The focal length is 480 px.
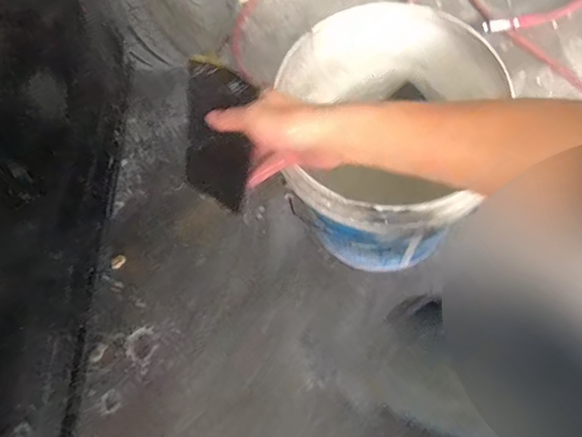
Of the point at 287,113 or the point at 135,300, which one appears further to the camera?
the point at 135,300

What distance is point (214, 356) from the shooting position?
86.1cm

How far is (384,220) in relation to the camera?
55.5 centimetres

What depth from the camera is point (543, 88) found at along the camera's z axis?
3.163 ft

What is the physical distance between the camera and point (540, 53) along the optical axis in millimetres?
983

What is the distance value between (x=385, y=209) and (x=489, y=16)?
77.8 centimetres

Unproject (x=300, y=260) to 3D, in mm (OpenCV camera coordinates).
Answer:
(18, 72, 886)

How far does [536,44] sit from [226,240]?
77.7 centimetres

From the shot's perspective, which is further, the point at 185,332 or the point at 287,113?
the point at 185,332

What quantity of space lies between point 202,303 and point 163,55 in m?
0.438

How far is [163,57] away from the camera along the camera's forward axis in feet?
2.647

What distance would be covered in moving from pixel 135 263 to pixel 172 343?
0.164 m

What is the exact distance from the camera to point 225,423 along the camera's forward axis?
830 millimetres

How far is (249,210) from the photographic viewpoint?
0.903 m

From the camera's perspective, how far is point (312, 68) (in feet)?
2.221

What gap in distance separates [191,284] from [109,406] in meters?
0.225

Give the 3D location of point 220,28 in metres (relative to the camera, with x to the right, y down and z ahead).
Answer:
(-0.146, -0.398, 0.978)

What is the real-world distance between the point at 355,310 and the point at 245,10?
728mm

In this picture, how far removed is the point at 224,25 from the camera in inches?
39.74

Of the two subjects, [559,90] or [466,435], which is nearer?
[466,435]

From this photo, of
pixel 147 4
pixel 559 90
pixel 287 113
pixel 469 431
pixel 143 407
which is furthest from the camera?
pixel 559 90

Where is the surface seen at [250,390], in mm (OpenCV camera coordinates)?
(-64, 280, 841)

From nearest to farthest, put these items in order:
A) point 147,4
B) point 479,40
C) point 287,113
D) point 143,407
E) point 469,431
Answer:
point 287,113, point 469,431, point 479,40, point 147,4, point 143,407
